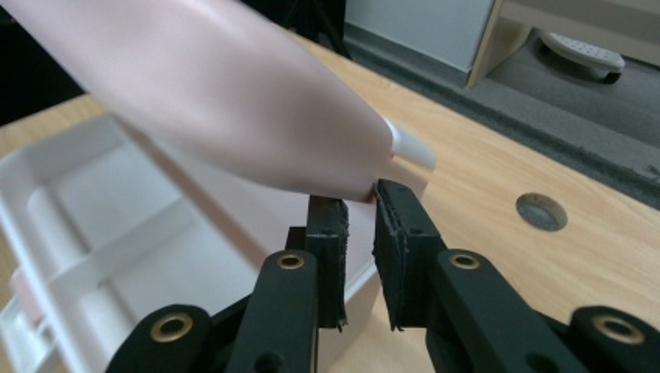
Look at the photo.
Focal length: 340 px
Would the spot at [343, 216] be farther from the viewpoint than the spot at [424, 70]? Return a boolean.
false
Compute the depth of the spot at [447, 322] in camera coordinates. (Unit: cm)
6.7
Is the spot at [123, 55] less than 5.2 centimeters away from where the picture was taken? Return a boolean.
false
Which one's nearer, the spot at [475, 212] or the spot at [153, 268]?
spot at [153, 268]
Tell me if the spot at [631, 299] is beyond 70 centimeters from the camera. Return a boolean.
false
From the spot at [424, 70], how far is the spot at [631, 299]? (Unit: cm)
147.3
